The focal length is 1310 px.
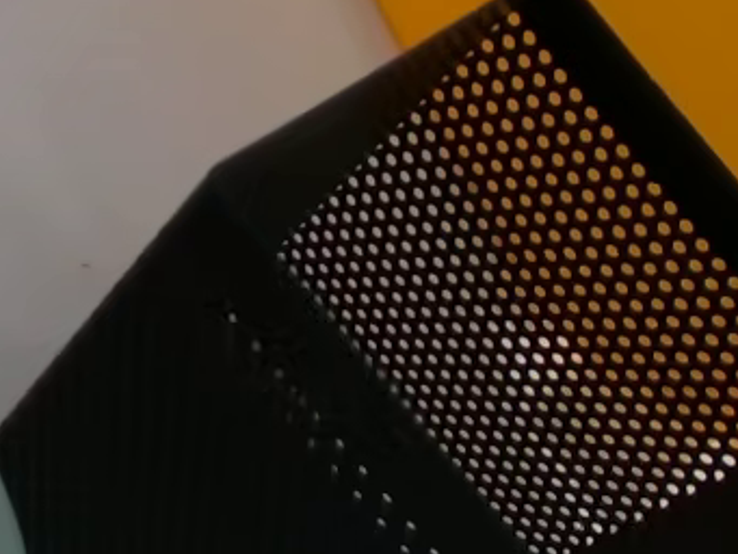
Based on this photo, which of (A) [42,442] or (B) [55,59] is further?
(B) [55,59]

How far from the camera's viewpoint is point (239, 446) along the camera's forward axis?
134 millimetres

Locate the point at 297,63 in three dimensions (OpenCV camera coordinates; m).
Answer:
(-0.016, -0.048, 0.301)

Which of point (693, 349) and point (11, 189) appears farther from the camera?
point (11, 189)

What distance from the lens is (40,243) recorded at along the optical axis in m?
0.240

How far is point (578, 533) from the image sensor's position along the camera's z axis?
0.202 meters

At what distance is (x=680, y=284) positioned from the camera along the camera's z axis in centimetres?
17.8

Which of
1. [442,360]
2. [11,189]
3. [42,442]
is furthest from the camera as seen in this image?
[11,189]

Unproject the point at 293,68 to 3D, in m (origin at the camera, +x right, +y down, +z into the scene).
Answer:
(-0.017, -0.047, 0.300)

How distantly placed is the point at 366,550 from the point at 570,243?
0.229ft

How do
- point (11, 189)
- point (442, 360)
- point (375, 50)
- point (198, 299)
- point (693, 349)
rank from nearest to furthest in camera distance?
point (198, 299), point (693, 349), point (442, 360), point (11, 189), point (375, 50)

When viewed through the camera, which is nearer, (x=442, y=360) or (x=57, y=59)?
(x=442, y=360)

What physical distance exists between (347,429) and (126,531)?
0.134 ft

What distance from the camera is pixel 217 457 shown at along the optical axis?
137 mm

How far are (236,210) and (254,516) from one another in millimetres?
35

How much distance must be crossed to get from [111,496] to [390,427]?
0.045m

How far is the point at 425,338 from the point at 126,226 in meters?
0.074

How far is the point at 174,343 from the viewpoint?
0.133m

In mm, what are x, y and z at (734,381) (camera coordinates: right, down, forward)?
(50, 14, 179)

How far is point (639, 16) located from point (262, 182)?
0.150m

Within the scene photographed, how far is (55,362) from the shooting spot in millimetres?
147

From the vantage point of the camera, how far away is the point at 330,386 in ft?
0.404

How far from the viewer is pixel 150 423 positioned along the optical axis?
141mm
